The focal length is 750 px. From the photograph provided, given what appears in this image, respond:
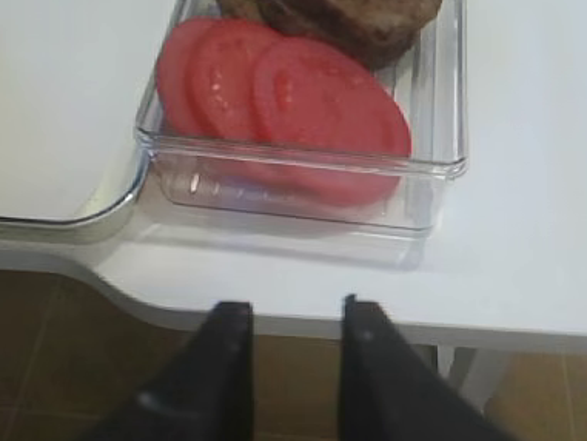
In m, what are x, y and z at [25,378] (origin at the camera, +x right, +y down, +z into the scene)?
(-0.405, 0.238, 1.153)

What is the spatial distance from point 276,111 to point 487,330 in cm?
12.8

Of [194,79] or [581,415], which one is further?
[581,415]

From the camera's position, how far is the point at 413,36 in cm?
36.4

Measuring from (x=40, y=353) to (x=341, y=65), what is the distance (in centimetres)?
96.2

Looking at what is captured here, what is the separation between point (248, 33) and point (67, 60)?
0.109 m

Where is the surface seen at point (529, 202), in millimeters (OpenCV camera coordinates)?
(108, -8, 346)

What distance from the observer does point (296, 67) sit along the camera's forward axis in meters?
0.342

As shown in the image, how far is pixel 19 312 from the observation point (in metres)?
1.216

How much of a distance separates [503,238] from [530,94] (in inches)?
3.57

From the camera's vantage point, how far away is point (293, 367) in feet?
3.737

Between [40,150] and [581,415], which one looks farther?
[581,415]

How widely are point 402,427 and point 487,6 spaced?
0.384 m

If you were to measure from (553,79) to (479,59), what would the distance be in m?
0.039

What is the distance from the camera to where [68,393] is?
1.136 m

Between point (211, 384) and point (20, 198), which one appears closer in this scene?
point (211, 384)

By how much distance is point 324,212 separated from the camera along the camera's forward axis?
0.332 meters

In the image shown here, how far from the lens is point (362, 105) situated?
0.342 m

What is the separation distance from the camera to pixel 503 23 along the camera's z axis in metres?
0.413

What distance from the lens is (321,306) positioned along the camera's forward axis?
1.034 ft

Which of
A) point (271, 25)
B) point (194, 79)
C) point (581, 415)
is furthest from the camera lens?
point (581, 415)

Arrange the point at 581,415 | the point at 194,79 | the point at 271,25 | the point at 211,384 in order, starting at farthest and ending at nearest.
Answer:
the point at 581,415 > the point at 271,25 > the point at 194,79 > the point at 211,384

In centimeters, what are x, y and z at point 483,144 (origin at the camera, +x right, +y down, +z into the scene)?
(9.2, -3.7, 36.5)
